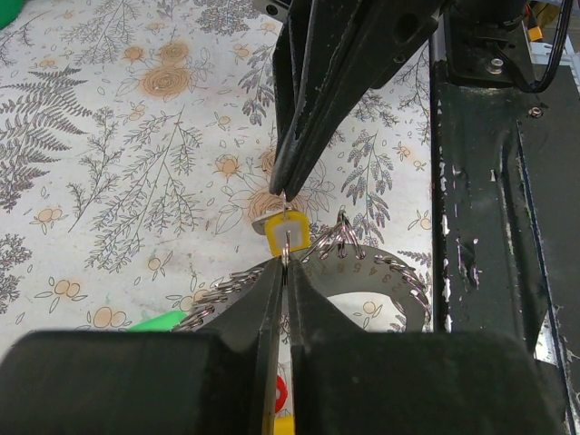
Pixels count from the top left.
<question>Depth estimate for the spot at (563, 338), please.</question>
<answer>about 196 millimeters</answer>
<question>depth check: the spot at (310, 23) beyond the spot at (345, 307)?</question>
<answer>no</answer>
<question>Next, the distance between the spot at (325, 104) and the spot at (487, 60).</question>
<answer>about 256 millimeters</answer>
<question>Distance from camera: which is greater, the spot at (487, 60) or the spot at (127, 201)?</question>
<answer>the spot at (487, 60)</answer>
<question>At what distance from the camera does the spot at (325, 104) appear?</question>
<answer>about 136 millimeters</answer>
<question>Between the spot at (92, 47) and the spot at (127, 201), what's the distance?</question>
<answer>about 195 millimeters</answer>
